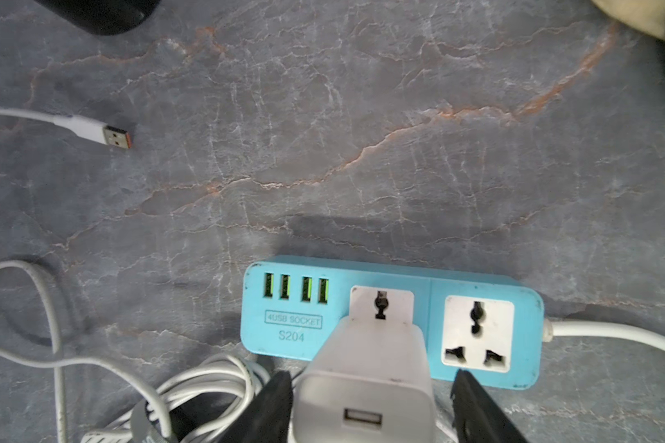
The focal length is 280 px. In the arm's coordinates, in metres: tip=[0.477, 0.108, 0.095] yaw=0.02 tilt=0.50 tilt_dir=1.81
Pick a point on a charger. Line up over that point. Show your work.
Charger: at (363, 417)
Where the gripper would land: (368, 391)
Gap right in the picture ≈ -0.001 m
Gap up in the picture ≈ -0.001 m
Picture right, in the arm's axes = (cos(yaw), sin(yaw)) = (cos(0.02), sin(0.02)) = (1.000, 0.020)
Picture up, in the arm's axes = (-sin(yaw), cos(yaw)) = (-0.020, 1.000)
Move = gap right * picture right + gap up * picture up = -0.001 * (1.000, 0.020) + (-0.001) * (-0.020, 1.000) = (-0.001, -0.001) m
New position = tip + move = (0.477, 0.108) + (-0.001, -0.001) = (0.476, 0.107) m
Distance to move = sqrt((-0.001)^2 + (-0.001)^2) = 0.001 m
Lined up before the move (within 0.02 m)? 0.001 < 0.02, so yes
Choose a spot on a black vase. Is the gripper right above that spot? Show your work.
Black vase: at (101, 13)
Where the gripper would land: (368, 391)
Gap right in the picture ≈ -0.184 m
Gap up in the picture ≈ 0.187 m
Picture right, in the arm's axes = (cos(yaw), sin(yaw)) = (cos(0.02), sin(0.02)) = (1.000, 0.020)
Picture up, in the arm's axes = (-sin(yaw), cos(yaw)) = (-0.020, 1.000)
Move = gap right * picture right + gap up * picture up = -0.184 * (1.000, 0.020) + 0.187 * (-0.020, 1.000) = (-0.188, 0.183) m
New position = tip + move = (0.477, 0.108) + (-0.188, 0.183) = (0.289, 0.291) m
Distance to move = sqrt((-0.188)^2 + 0.183^2) = 0.262 m
Lined up (within 0.02 m)? 0.262 >= 0.02, so no
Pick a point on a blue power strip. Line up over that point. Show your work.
Blue power strip: at (298, 289)
Where the gripper would land: (368, 391)
Gap right in the picture ≈ -0.046 m
Gap up in the picture ≈ 0.025 m
Picture right, in the arm's axes = (cos(yaw), sin(yaw)) = (cos(0.02), sin(0.02)) = (1.000, 0.020)
Picture up, in the arm's axes = (-sin(yaw), cos(yaw)) = (-0.020, 1.000)
Move = gap right * picture right + gap up * picture up = -0.046 * (1.000, 0.020) + 0.025 * (-0.020, 1.000) = (-0.046, 0.024) m
New position = tip + move = (0.477, 0.108) + (-0.046, 0.024) = (0.431, 0.132) m
Distance to move = sqrt((-0.046)^2 + 0.024^2) = 0.052 m
Lined up before the move (within 0.02 m)? 0.052 >= 0.02, so no
